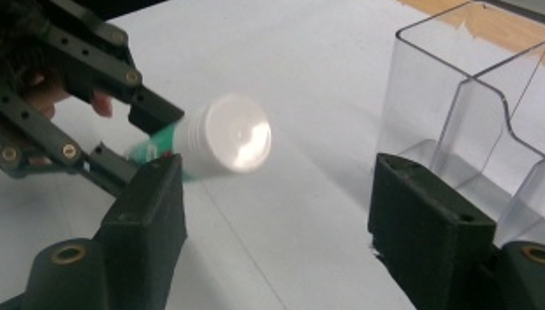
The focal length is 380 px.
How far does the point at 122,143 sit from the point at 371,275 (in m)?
0.210

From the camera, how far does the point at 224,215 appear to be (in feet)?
0.807

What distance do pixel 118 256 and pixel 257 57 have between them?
32.2cm

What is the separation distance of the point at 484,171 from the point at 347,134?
0.393 feet

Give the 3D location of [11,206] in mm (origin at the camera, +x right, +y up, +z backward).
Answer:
(-186, -37, -257)

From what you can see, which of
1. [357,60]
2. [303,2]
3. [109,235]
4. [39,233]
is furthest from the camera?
[303,2]

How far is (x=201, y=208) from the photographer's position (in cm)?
25.0

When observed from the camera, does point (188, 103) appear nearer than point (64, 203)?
No

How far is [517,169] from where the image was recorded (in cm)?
16.4

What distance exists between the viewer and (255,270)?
21.8 cm

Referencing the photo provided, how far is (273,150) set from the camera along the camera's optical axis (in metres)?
0.285

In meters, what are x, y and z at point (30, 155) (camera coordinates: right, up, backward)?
(-0.100, 0.000, -0.150)

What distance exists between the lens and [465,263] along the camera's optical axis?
7.2 cm

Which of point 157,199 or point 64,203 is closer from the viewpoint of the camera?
point 157,199

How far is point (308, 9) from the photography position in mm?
433

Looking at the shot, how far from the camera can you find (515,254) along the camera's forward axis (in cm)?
6.6

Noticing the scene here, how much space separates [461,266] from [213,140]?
85mm
